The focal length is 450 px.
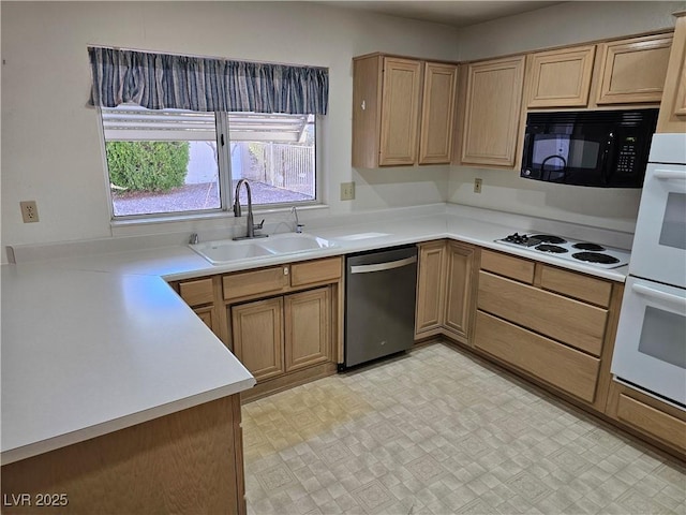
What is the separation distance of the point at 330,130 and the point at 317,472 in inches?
85.4

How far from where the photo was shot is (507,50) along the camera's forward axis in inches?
127

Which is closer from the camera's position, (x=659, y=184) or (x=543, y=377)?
(x=659, y=184)

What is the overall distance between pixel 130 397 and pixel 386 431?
1.57 meters

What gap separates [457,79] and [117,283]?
2646 mm

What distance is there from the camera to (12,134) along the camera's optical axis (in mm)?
2188

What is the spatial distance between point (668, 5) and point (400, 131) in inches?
62.6

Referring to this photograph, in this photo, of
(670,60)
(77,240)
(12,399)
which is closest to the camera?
(12,399)

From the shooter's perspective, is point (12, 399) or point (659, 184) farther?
point (659, 184)

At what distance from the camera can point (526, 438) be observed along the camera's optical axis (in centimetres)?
235

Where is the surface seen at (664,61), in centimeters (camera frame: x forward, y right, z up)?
(219, 156, 95)

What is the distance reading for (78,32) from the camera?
7.36 feet

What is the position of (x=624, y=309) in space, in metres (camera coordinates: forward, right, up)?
(2.21, 1.38, -0.26)

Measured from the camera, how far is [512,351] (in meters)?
2.82

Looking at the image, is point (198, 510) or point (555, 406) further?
point (555, 406)

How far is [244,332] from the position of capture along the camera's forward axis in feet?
8.25

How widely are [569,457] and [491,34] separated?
2.86 metres

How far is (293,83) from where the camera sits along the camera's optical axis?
2.94 meters

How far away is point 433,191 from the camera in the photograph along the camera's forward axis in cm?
381

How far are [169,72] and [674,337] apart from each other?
2.89m

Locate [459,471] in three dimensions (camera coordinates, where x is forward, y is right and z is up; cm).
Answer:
(211, 54, -100)

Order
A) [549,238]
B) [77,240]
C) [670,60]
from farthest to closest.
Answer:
[549,238] → [77,240] → [670,60]

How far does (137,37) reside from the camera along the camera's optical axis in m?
2.38
